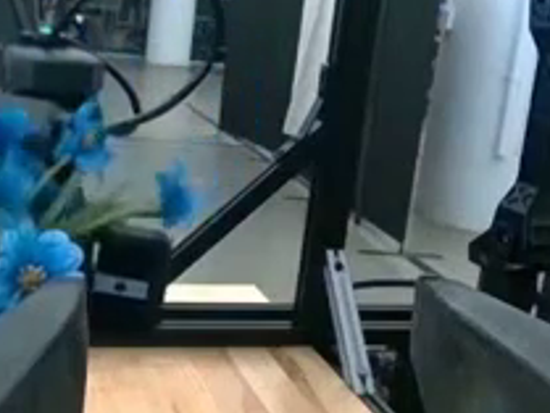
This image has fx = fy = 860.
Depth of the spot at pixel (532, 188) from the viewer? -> 0.946m
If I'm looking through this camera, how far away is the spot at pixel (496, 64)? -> 4.160m
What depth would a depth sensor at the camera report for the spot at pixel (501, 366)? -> 0.086m
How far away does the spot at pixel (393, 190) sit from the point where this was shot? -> 4.202m
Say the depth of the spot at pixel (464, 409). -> 0.095m
